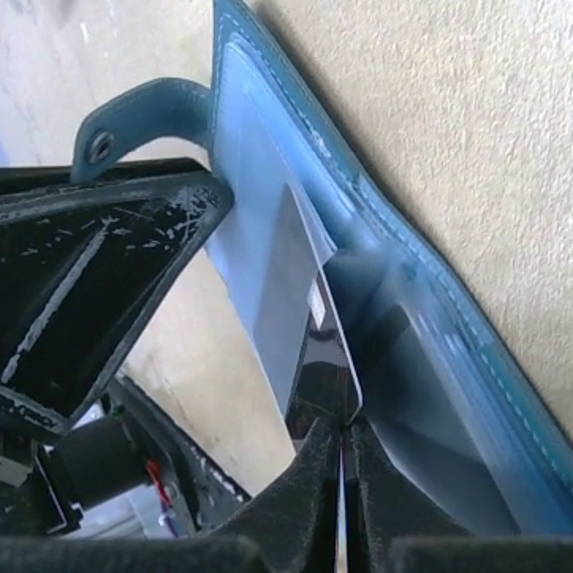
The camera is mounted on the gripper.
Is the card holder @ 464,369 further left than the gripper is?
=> No.
